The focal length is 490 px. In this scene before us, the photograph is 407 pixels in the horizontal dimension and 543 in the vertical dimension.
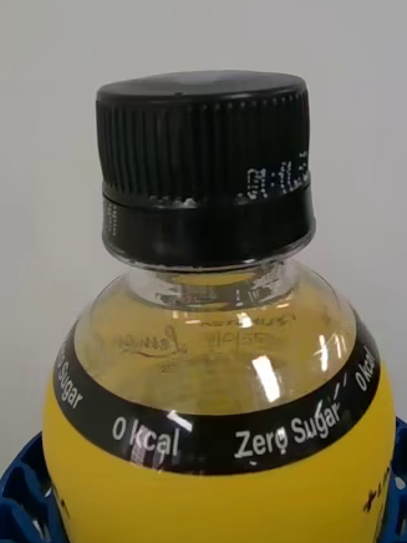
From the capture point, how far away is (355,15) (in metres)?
0.291

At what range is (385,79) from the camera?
0.302 meters

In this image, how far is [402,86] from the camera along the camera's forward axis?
304mm

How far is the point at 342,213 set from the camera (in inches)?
12.73

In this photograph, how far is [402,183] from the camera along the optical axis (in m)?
0.322

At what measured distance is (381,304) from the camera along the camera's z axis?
1.149ft

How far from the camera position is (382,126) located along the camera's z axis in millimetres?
309

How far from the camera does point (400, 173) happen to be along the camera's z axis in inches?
12.59
